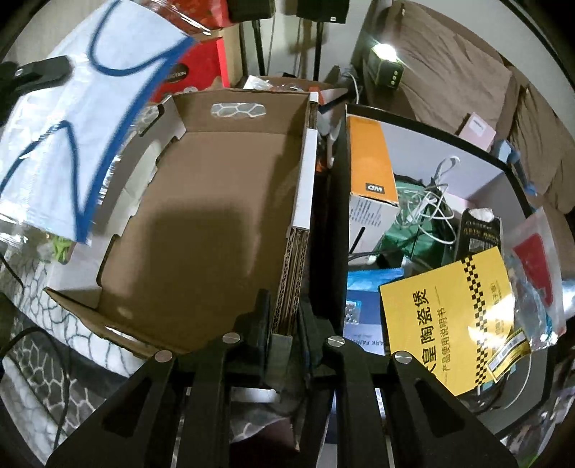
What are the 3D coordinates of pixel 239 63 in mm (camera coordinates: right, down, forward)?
(-176, -718, 683)

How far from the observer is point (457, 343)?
0.401 ft

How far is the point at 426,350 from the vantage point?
0.132 metres

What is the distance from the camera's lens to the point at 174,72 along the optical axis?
478 millimetres

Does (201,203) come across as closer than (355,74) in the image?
Yes

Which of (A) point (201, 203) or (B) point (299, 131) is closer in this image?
(A) point (201, 203)

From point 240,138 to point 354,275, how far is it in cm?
19.4

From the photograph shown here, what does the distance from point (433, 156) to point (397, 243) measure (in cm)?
15.3

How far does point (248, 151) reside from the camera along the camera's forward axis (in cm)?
22.6

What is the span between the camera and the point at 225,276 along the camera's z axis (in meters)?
0.160

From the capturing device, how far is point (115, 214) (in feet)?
0.551

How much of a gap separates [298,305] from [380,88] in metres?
0.541

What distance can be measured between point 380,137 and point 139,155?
254 mm

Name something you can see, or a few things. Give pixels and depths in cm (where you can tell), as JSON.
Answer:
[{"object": "black bin", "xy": [503, 169]}, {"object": "empty cardboard box", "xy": [201, 230], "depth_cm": 17.9}, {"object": "mask", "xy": [68, 119]}, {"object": "yellow manual", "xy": [449, 317], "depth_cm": 13.2}, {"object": "orange WD carton", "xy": [370, 162], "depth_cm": 16.7}]

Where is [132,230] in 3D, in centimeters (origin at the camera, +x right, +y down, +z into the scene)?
(-14.6, -0.9, 18.0)

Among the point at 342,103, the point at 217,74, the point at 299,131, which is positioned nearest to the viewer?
the point at 299,131

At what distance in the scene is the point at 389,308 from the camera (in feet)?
0.519

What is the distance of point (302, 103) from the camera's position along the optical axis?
20.4cm
